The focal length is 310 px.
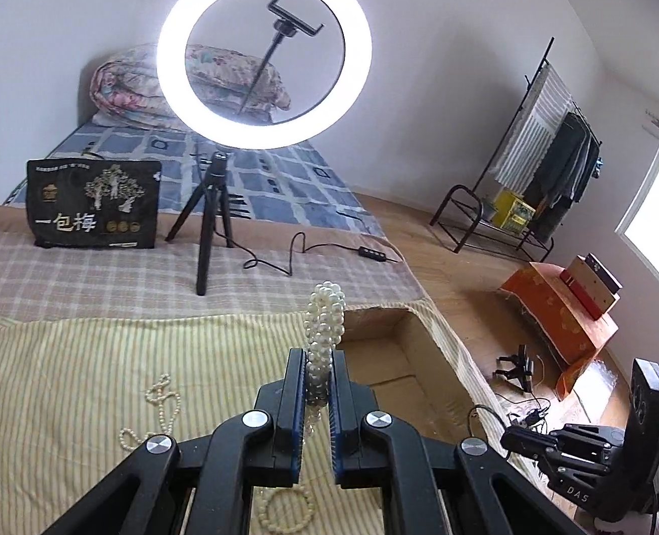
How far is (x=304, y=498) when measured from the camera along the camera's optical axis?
0.844 feet

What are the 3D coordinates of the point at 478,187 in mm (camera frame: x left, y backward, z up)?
(-1121, -2096, 604)

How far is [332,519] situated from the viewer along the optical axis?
245 mm

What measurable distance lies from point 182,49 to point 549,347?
196.6cm

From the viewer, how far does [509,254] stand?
2.468m

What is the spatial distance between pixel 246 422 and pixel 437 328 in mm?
560

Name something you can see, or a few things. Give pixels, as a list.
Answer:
- multi-strand pearl necklace [326, 315]

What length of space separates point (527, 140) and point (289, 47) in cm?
156.5

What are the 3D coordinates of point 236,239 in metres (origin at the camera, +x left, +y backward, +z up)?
(0.172, -0.557, 0.053)

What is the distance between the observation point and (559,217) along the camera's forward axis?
199.8cm

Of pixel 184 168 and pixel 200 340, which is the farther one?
pixel 184 168

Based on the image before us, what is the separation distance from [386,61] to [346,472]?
1.861 meters

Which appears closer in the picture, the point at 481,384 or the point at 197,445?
the point at 197,445

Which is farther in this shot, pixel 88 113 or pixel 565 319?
pixel 565 319

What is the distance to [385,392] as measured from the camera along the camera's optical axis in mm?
405

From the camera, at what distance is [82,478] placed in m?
0.168

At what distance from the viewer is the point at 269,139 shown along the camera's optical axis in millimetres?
376

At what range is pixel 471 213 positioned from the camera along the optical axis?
1.937 m
